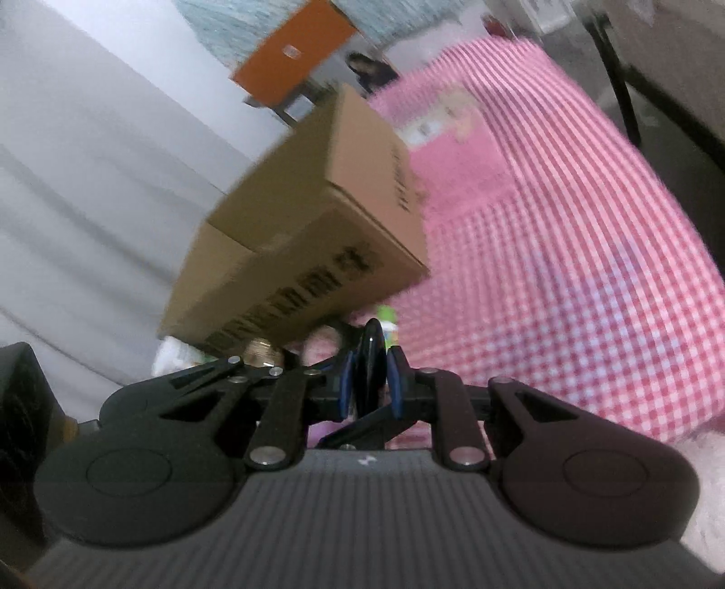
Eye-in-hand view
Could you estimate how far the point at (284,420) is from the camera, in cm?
~6.7 cm
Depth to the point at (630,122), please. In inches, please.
~23.5 in
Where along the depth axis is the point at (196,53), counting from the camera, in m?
~1.363 m
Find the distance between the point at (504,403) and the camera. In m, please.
~0.073 m
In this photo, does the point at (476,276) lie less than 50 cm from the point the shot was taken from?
yes
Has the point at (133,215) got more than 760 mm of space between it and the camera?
yes
